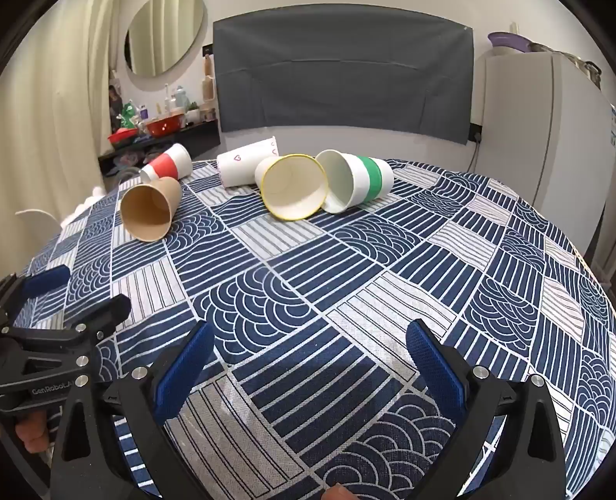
The estimated distance from the heart-print cup located at x=245, y=162 to the red-banded cup located at x=165, y=162 is 7 inches.
The estimated distance from the yellow-rimmed white cup located at x=293, y=186 to the brown cup located at x=151, y=211 is 8 inches.
The estimated distance from the green-banded cup located at x=357, y=179 to the surface at x=387, y=264 is 4 inches.
The estimated distance from the surface at x=269, y=118 to the surface at x=487, y=251 is 40 inches.
The estimated distance from the surface at x=499, y=259 to the surface at x=194, y=136 is 42 inches.
The estimated distance from the surface at x=182, y=410 to the surface at x=230, y=116 is 46 inches.
As far as I can tell, the green-banded cup located at x=357, y=179 is 9 inches from the camera.
The distance between the camera and the heart-print cup located at x=245, y=162 comes out to 12 inches.
